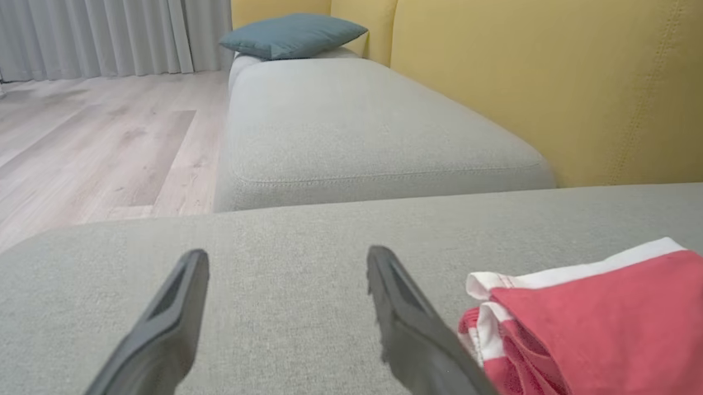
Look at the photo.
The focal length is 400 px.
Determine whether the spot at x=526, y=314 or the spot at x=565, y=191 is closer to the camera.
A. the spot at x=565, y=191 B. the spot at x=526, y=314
B.
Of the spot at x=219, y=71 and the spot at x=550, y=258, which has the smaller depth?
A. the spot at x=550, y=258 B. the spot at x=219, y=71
A.
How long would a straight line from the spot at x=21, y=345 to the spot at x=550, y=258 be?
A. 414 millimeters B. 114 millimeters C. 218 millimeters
A.
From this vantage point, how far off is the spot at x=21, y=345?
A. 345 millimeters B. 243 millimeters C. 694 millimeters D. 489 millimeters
B.
